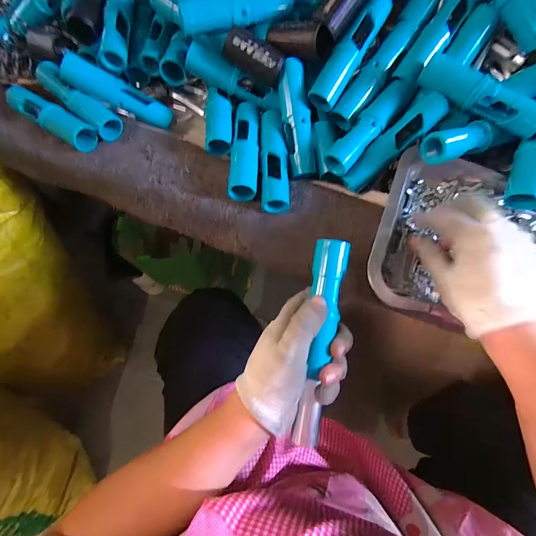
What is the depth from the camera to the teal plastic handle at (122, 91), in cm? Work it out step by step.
Opposite edges: (60, 62), (170, 124)
Actual size parallel to the image plane ~ 14.8 cm
Size in the image = sqrt((170 - 60)**2 + (124 - 62)**2) = 126 px
Focal length ~ 320 px
Distance from the camera = focal length * actual size / size in the image = 320 * 14.8 / 126 = 37.6 cm
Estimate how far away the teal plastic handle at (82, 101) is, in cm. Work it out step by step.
Opposite edges: (39, 65), (119, 136)
Actual size parallel to the image plane ~ 12.7 cm
Size in the image = sqrt((119 - 39)**2 + (136 - 65)**2) = 107 px
Distance from the camera = focal length * actual size / size in the image = 320 * 12.7 / 107 = 38.0 cm
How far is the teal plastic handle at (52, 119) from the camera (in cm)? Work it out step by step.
Opposite edges: (7, 89), (96, 146)
Actual size parallel to the image plane ~ 12.3 cm
Size in the image = sqrt((96 - 7)**2 + (146 - 89)**2) = 106 px
Distance from the camera = focal length * actual size / size in the image = 320 * 12.3 / 106 = 37.1 cm
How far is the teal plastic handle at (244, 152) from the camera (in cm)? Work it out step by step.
Opposite edges: (248, 102), (241, 202)
Actual size parallel to the image plane ~ 11.2 cm
Size in the image = sqrt((248 - 241)**2 + (202 - 102)**2) = 100 px
Distance from the camera = focal length * actual size / size in the image = 320 * 11.2 / 100 = 35.8 cm
